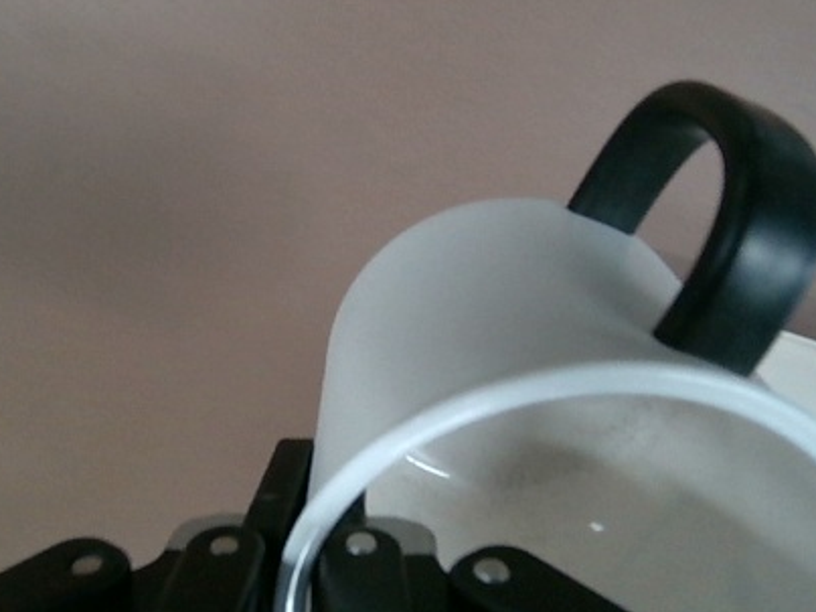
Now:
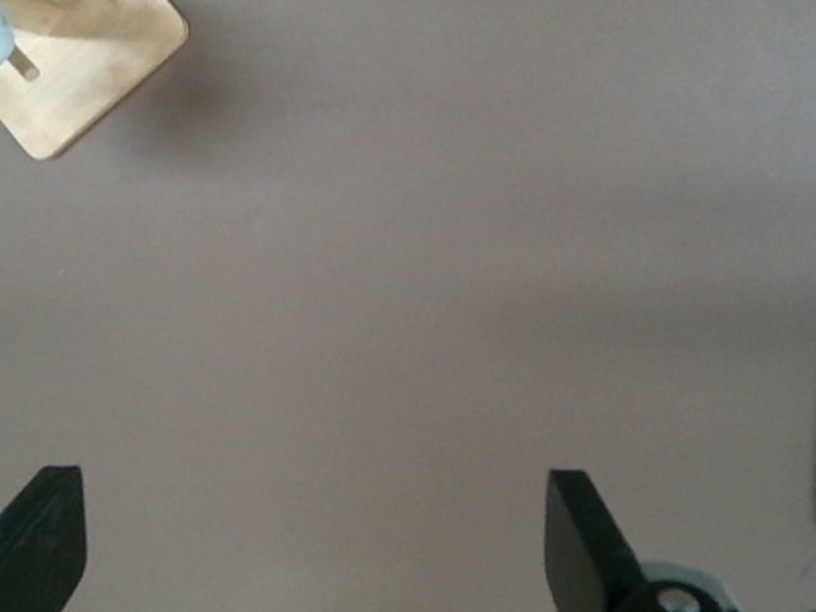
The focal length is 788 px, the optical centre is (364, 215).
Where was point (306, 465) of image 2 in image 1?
out of view
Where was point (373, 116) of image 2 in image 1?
out of view
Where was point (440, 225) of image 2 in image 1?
[89, 45]
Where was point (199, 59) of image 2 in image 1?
out of view
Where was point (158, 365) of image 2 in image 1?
out of view
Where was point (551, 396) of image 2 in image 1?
[174, 311]
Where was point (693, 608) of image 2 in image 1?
on the gripper
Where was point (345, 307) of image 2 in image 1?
out of view
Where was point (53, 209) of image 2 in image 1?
out of view
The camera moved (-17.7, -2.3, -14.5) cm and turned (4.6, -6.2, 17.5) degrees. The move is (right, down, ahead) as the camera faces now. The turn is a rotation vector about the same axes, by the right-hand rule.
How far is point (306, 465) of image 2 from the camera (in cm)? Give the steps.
In image 1: out of view, so can't triangulate
Estimated depth: about 62.3 cm
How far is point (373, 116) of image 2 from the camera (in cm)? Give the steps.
In image 1: out of view, so can't triangulate
Estimated depth: about 59.1 cm
